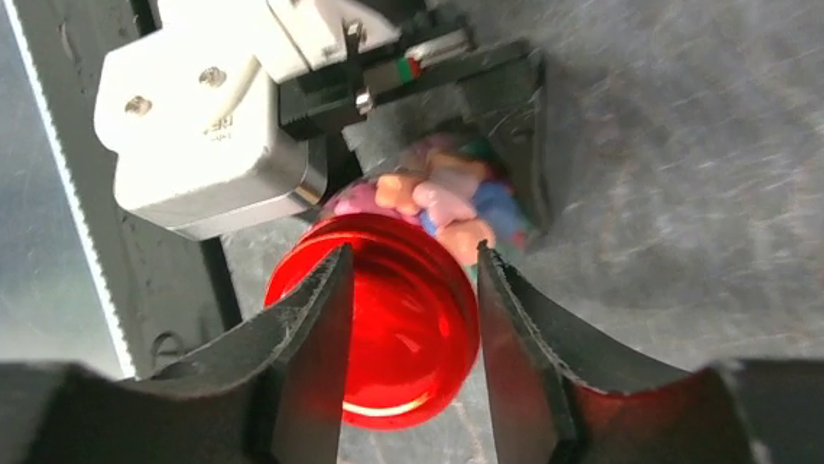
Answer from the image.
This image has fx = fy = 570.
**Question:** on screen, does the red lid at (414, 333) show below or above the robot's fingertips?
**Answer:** below

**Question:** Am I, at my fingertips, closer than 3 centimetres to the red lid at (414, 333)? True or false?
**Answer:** true

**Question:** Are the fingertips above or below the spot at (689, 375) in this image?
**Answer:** above

